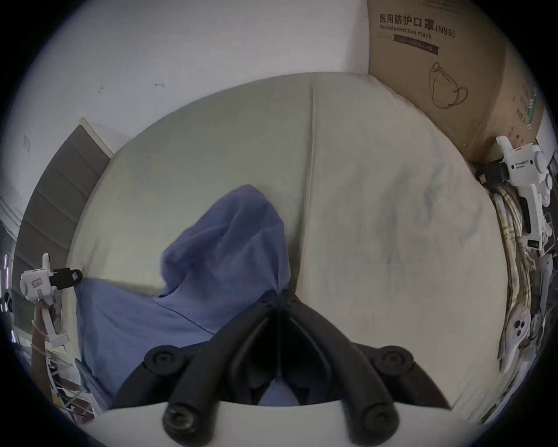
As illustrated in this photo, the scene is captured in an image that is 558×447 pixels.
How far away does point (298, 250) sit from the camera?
168 millimetres

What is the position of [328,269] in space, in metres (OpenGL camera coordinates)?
(0.049, -0.045, -0.154)

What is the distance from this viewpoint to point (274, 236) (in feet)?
0.562

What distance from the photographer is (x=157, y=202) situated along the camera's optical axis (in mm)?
250

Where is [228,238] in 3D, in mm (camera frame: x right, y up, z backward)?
(-56, -16, -178)

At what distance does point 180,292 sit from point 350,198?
233 mm

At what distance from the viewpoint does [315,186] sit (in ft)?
0.658

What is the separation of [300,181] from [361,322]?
0.578 feet

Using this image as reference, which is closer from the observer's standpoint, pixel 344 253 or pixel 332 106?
pixel 344 253

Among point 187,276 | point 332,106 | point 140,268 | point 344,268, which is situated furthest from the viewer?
point 332,106

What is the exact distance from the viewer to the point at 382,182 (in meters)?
0.188

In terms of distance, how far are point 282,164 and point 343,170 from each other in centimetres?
8.7

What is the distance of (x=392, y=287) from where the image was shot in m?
0.133

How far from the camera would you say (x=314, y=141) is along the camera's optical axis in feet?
0.792

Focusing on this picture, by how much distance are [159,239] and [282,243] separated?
19.0 centimetres

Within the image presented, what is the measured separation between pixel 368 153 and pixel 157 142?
0.583 m

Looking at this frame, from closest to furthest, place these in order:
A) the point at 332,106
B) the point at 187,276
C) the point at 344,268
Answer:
the point at 344,268 → the point at 187,276 → the point at 332,106

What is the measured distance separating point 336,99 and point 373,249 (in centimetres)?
37.2

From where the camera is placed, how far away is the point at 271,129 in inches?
10.98

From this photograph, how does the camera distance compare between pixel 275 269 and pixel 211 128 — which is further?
pixel 211 128

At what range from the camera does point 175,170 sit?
0.282 metres

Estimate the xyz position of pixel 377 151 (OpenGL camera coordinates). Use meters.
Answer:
(0.156, 0.113, -0.213)

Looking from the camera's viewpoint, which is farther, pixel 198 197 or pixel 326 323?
pixel 198 197
